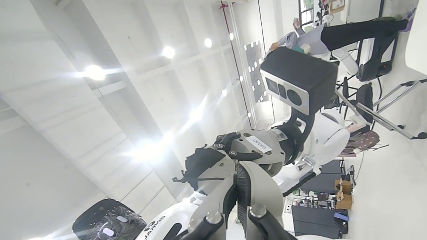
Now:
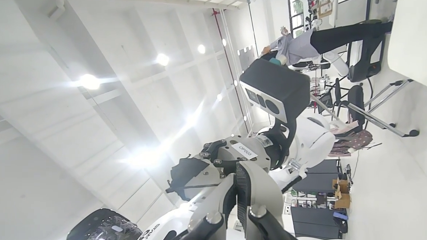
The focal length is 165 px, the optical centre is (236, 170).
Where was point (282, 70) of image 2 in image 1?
[308, 58]
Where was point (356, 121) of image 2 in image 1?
[363, 121]
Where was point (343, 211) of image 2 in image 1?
[344, 212]
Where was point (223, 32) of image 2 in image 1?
[231, 26]
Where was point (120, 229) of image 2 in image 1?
[125, 220]
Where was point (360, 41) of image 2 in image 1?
[372, 39]
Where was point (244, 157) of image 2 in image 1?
[259, 150]
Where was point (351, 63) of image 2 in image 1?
[361, 62]
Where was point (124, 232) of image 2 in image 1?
[128, 223]
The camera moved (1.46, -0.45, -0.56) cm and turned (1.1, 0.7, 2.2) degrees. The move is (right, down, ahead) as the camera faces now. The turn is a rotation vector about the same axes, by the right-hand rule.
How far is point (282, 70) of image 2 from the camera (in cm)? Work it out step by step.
Same point in image 1: (308, 58)
Lens distortion: small
Without the rotation = (308, 58) rotated by (-1.1, -0.7, -2.2) degrees = (301, 61)
Parallax in x = 301 - 282 = 19 px
Pixels from centre = 301 - 236 = 65 px
Depth = (focal length × move right - pixels from centre × move ahead) / parallax = (165 × 1.46 - 65 × (-0.56)) / 19 = (240.9 - (-36.4)) / 19 = 277.3 / 19 = 14.6 cm
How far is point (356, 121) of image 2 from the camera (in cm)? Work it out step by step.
Same point in image 1: (363, 121)
Lens distortion: small
Without the rotation = (363, 121) rotated by (-1.1, -0.7, -2.2) degrees = (357, 120)
Parallax in x = 357 - 356 = 1 px, too small to triangulate
Estimated depth ≈ 163.3 cm
